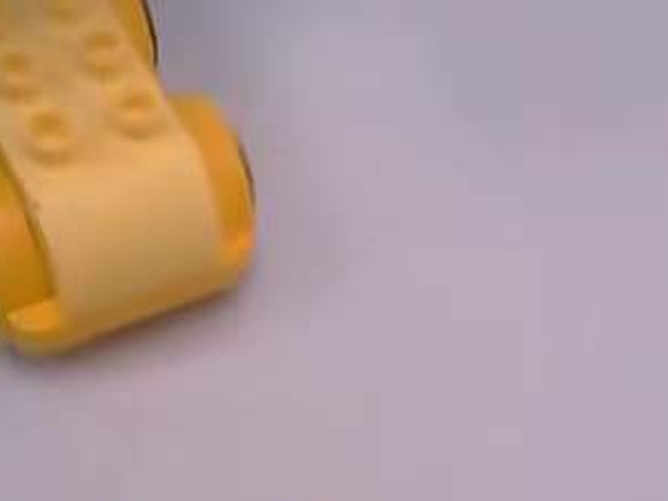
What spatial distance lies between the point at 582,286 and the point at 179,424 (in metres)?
0.102

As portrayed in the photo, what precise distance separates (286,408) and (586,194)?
101 millimetres

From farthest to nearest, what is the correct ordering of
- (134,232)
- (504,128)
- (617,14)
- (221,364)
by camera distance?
(617,14), (504,128), (221,364), (134,232)

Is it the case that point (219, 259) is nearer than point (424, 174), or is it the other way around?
point (219, 259)

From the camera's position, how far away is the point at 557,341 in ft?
0.666

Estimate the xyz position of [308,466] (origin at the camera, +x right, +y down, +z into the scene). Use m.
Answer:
(-0.005, 0.043, 0.172)

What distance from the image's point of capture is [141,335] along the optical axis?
0.180 meters

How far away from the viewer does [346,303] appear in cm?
19.6

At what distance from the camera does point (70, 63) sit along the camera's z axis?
0.540 ft

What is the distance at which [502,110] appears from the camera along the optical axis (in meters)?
0.242

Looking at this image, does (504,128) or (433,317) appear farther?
(504,128)

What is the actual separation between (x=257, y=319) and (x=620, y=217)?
0.099m

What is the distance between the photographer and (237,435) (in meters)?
0.172

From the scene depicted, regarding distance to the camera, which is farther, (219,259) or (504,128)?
(504,128)

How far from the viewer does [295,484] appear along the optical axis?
0.555ft

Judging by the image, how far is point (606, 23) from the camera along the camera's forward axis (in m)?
0.272

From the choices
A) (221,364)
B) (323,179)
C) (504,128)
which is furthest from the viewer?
(504,128)

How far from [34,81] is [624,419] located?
5.54 inches

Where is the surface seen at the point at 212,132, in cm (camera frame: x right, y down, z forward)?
(-2.4, -2.2, 17.1)

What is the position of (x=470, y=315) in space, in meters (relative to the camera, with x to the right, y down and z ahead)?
(0.031, 0.015, 0.202)

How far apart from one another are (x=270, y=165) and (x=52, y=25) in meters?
0.063

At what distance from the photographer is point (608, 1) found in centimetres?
27.8

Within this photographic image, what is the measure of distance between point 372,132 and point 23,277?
0.105m
